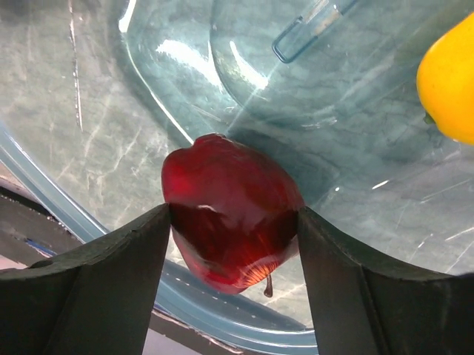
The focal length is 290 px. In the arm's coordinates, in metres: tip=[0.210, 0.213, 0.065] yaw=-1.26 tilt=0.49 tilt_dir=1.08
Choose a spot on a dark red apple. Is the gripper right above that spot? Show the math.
Dark red apple: pixel (230, 203)
Where the gripper would land: (232, 211)
Error right in the picture ≈ 0.003 m
Error up in the picture ≈ 0.012 m
Picture right, in the arm's axes = (cos(yaw), sin(yaw)) = (cos(-1.26), sin(-1.26)) = (0.306, -0.952)
Picture up, in the arm's axes = (-sin(yaw), cos(yaw)) = (0.952, 0.306)
Move = error right · picture right + error up · picture up = 0.003 · (0.306, -0.952) + 0.012 · (0.952, 0.306) = (0.012, 0.001) m
New position = tip + move = (0.210, 0.213) + (0.012, 0.001) = (0.222, 0.214) m
Distance to move = √(0.012² + 0.001²) = 0.012 m
Lined up (within 0.02 m)? 0.012 < 0.02, so yes
